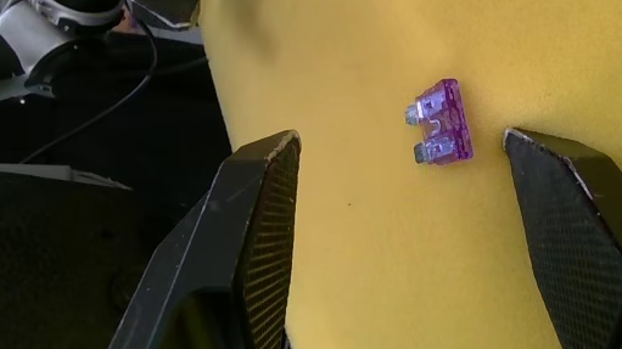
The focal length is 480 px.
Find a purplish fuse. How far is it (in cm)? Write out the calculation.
Location: (446, 120)
Edges: (429, 88), (446, 163)
Size in pixels = sqrt((446 - 429)**2 + (163 - 88)**2) = 77 px
Real size ~ 1.8 cm
Depth = focal length * real size / size in pixels = 480 * 1.8 / 77 = 11.2 cm
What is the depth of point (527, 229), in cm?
9.6
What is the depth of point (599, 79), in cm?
8.3
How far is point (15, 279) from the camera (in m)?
0.217
